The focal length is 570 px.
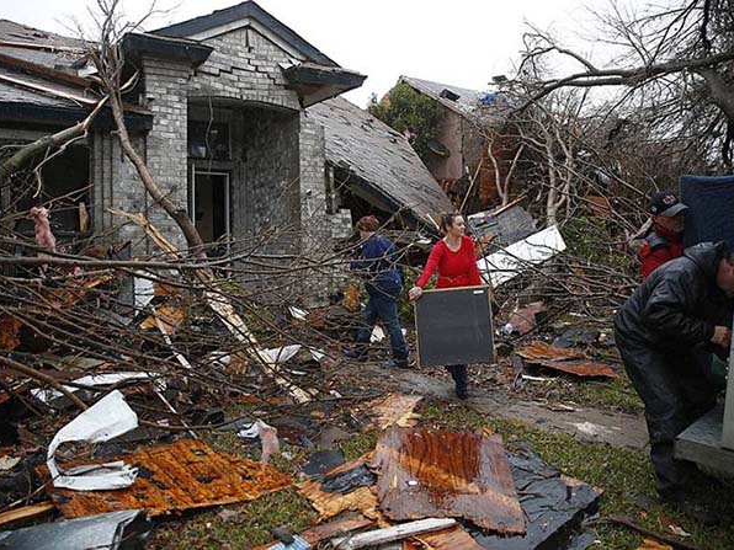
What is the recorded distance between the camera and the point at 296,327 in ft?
16.6

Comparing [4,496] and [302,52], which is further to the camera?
[302,52]

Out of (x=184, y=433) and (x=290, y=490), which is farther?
(x=184, y=433)

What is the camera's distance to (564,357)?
25.4 ft

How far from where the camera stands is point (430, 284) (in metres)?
9.39

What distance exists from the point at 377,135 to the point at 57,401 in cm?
1323

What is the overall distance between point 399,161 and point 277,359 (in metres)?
11.1

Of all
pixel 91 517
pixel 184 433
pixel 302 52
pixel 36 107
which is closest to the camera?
pixel 91 517

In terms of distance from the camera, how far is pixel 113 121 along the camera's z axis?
29.1 ft

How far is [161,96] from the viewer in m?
9.43

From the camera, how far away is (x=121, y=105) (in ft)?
29.4

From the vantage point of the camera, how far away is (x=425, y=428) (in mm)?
5040

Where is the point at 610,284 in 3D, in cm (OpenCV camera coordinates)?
(268, 11, 641)

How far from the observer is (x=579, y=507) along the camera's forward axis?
11.9ft

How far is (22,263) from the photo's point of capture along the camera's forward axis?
261 cm

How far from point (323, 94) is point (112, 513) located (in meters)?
9.50

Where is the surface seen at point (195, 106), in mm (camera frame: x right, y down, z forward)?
(-3481, -3416, 11495)

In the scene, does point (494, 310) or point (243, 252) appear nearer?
point (243, 252)

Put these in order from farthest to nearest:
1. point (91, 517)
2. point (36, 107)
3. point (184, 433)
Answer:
point (36, 107)
point (184, 433)
point (91, 517)

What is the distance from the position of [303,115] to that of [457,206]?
5.90 metres

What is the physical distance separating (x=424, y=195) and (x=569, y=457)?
34.4 ft

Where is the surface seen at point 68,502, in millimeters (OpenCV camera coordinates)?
(-1849, 1410, 3487)

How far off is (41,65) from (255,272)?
8776mm
